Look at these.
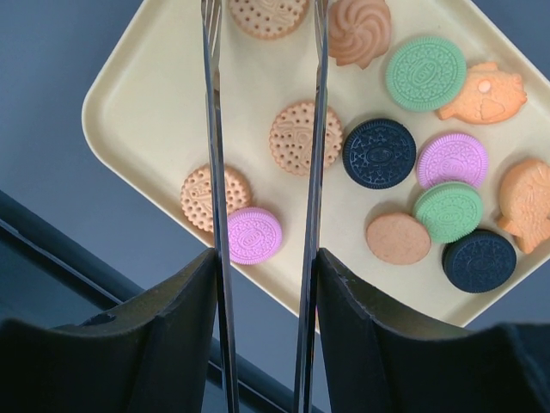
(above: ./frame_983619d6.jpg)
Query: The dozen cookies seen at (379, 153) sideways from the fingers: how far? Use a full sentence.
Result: Taken left-right from the claw, the dozen cookies seen at (379, 153) are located 2.8in to the right.
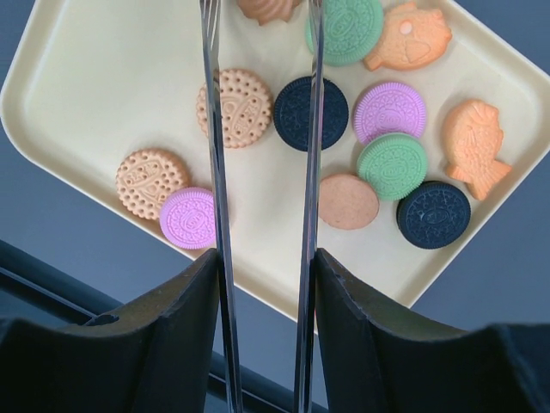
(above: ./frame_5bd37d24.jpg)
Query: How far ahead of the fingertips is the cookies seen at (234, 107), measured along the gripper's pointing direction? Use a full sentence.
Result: The forward offset of the cookies seen at (234, 107) from the gripper's fingertips along the tool axis is 4.0in.
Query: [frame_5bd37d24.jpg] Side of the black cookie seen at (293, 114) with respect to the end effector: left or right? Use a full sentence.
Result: In the photo, the black cookie seen at (293, 114) is found to the right of the gripper.
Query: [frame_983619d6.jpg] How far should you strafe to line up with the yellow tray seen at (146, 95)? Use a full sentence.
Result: Measured sideways from the fingers, the position of the yellow tray seen at (146, 95) is 3.3in to the left.
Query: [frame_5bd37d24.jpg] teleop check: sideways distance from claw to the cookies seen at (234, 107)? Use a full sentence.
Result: The arm's lateral step to align the jaws with the cookies seen at (234, 107) is 0.8in to the left.
